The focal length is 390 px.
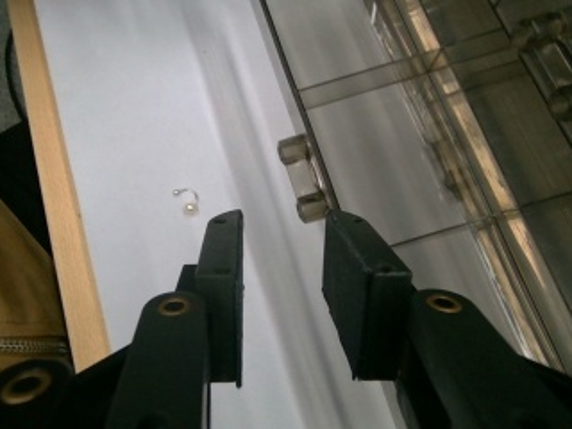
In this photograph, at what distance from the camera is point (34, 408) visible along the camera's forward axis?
0.048 m

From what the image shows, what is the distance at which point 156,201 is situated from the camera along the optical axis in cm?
19.5

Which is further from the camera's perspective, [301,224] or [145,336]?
[301,224]

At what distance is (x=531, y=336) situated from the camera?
0.617 ft

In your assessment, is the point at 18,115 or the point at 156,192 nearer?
the point at 156,192

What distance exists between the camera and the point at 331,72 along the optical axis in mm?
219

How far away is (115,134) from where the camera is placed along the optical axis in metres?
0.202

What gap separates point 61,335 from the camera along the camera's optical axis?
210 mm

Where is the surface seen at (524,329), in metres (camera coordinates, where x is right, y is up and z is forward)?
(0.110, -0.053, 0.189)

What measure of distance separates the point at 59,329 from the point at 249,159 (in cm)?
14.6

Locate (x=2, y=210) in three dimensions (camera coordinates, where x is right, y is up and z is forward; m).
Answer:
(-0.200, 0.003, 0.255)

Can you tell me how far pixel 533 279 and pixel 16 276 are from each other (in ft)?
0.914

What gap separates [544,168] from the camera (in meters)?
0.203

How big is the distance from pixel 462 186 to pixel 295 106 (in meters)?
0.093

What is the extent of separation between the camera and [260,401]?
175 mm

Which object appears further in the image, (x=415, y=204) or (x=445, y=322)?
(x=415, y=204)
